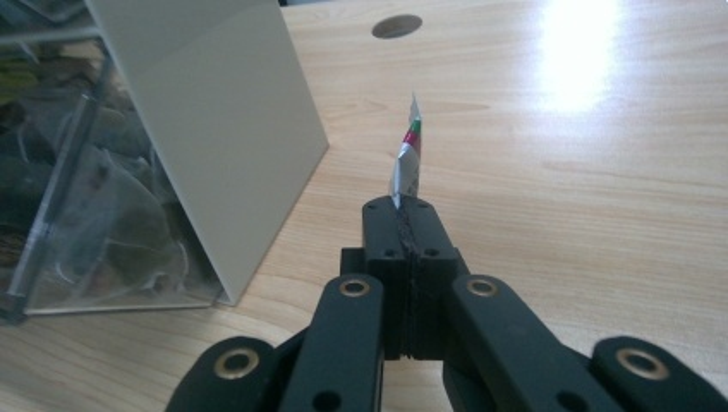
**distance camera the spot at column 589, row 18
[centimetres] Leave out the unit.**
29.5

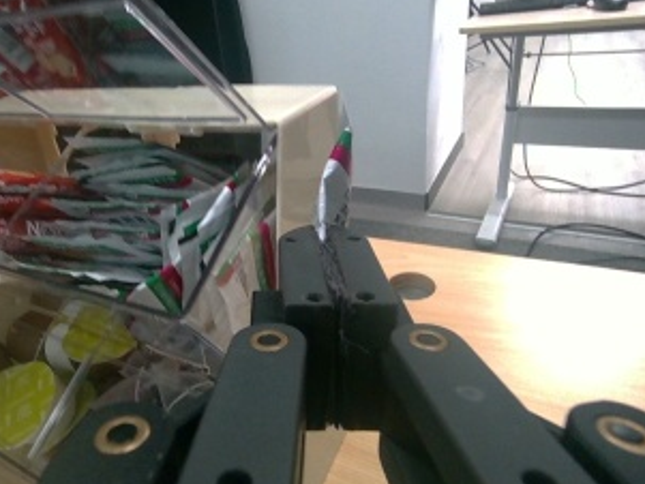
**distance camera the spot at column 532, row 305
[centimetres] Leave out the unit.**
46.6

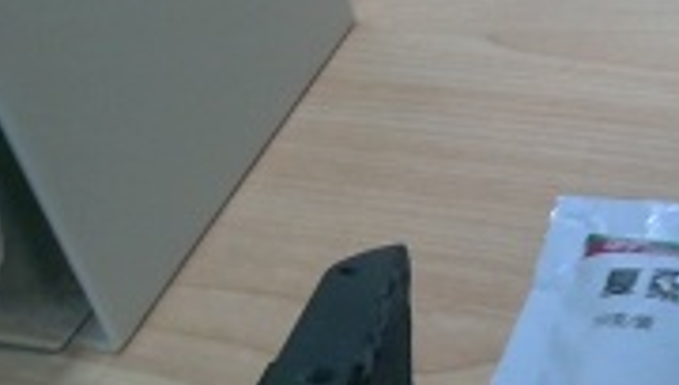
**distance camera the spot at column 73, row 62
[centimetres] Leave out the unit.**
17.7

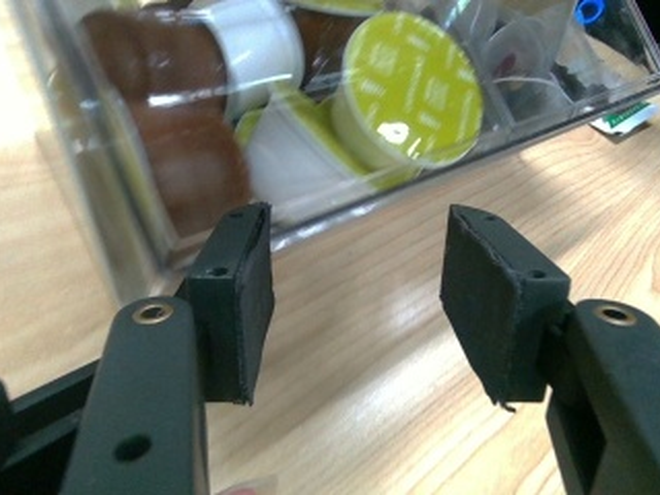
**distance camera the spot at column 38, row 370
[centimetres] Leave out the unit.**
15.5

